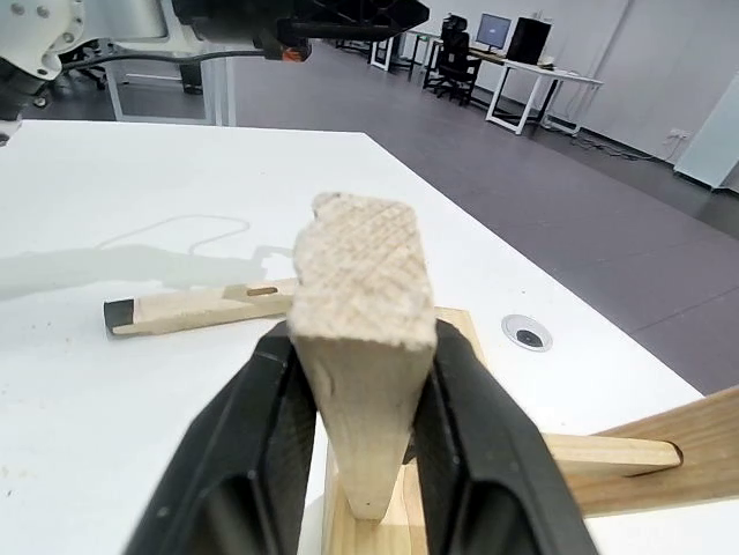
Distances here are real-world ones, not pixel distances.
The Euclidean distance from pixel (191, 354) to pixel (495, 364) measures two hundred eighty-two millimetres.
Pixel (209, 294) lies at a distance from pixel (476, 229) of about four hundred eighteen millimetres.
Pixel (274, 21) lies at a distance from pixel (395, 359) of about two hundred fifty-four millimetres.
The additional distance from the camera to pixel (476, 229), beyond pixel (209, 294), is two hundred forty-nine millimetres.
